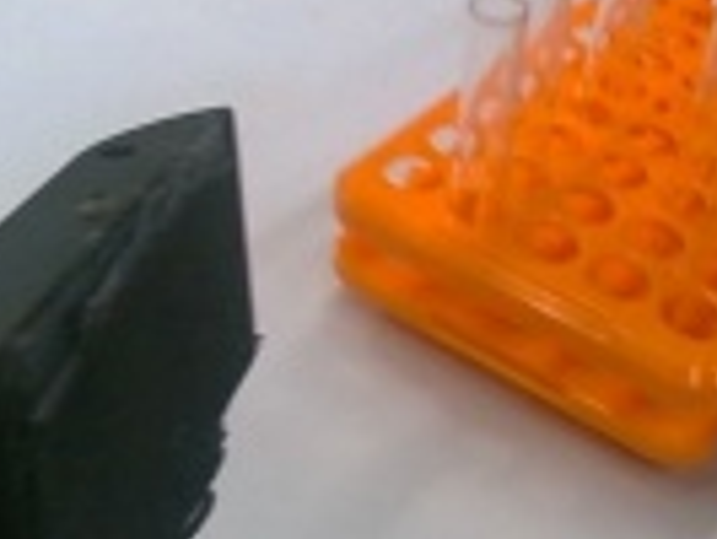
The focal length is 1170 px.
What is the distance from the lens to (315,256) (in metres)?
0.38

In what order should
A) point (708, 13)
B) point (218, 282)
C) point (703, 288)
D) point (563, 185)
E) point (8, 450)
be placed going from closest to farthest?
point (8, 450)
point (218, 282)
point (703, 288)
point (563, 185)
point (708, 13)

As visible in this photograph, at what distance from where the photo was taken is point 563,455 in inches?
12.75

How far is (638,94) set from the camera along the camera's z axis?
38.0cm

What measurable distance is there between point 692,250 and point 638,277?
20 millimetres

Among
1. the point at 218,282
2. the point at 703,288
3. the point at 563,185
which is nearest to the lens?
the point at 218,282

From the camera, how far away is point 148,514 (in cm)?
8.3

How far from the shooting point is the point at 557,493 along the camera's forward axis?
315mm

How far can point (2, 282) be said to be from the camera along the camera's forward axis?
7.4 cm

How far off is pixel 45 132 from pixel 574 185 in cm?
18.5

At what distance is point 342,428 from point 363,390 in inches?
0.58

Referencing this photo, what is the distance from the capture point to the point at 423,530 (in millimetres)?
304

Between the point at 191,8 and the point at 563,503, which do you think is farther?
the point at 191,8

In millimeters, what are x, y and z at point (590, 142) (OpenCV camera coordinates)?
(72, -39, 354)

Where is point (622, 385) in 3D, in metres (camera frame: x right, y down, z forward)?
(0.072, 0.031, 0.314)

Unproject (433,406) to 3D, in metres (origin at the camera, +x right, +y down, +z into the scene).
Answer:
(0.022, 0.038, 0.335)

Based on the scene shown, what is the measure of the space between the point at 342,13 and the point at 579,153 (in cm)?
17.6

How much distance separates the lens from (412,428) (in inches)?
12.94

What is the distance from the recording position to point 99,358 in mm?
75

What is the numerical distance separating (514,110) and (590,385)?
7.8 centimetres

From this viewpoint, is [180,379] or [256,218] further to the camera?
[256,218]

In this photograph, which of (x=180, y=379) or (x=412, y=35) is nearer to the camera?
(x=180, y=379)
